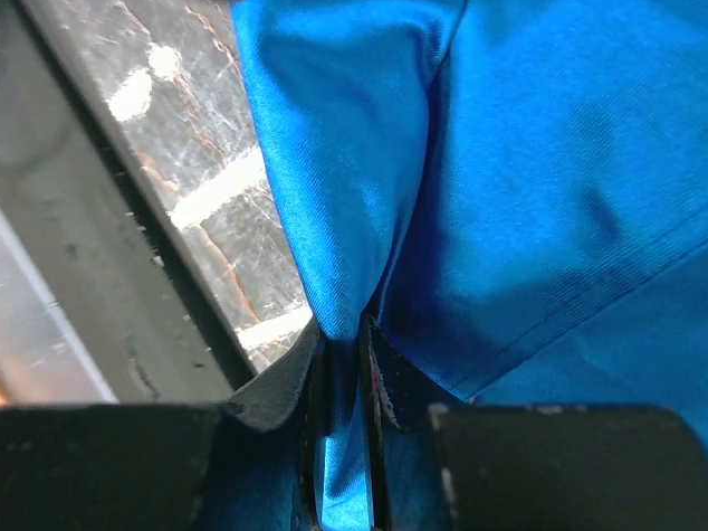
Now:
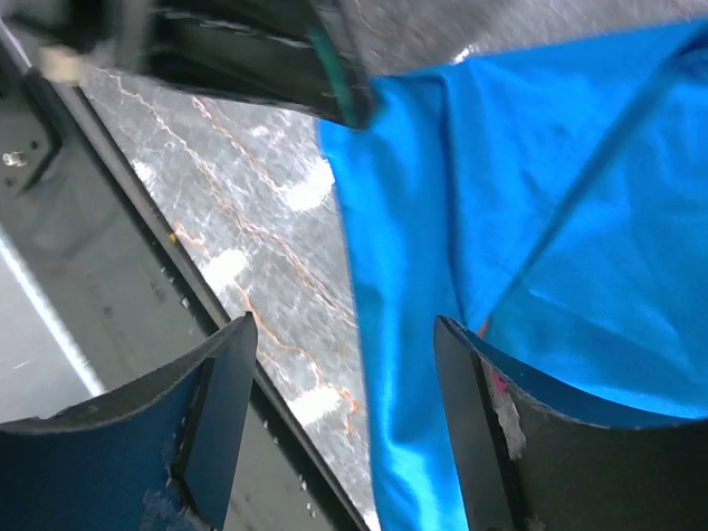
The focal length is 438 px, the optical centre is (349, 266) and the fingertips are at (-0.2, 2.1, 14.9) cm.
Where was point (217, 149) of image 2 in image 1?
[193, 49]
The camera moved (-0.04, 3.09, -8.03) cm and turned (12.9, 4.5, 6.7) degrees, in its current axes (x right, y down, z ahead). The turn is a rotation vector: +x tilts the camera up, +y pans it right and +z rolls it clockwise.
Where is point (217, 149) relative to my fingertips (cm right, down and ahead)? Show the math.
In image 1: (193, 49)
Lens distortion: small
Without the rotation = (193, 49) rotated by (-12.9, -4.5, -6.7) degrees = (149, 176)
Disparity in x = 149 - 217 = -68 px
Pixels from centre = 149 - 349 = -200 px
Depth = (focal length · move right - pixels from centre · move ahead) / disparity = (438 · (-0.04) - (-200) · (-8.03)) / (-68) = (-17.52 - 1606) / (-68) = -1623.52 / (-68) = 23.9 cm
Right of the camera = (x - centre x) · depth / focal length = (217 - 349) · 23.9 / 438 = -7.2 cm
Down from the camera = (y - centre y) · depth / focal length = (149 - 266) · 23.9 / 438 = -6.4 cm
Offset = (right, down, depth) - fingertips = (-7.2, -6.4, 23.9) - (-0.2, 2.1, 14.9) = (-7.0, -8.5, 9.0) cm
Between the fingers? no
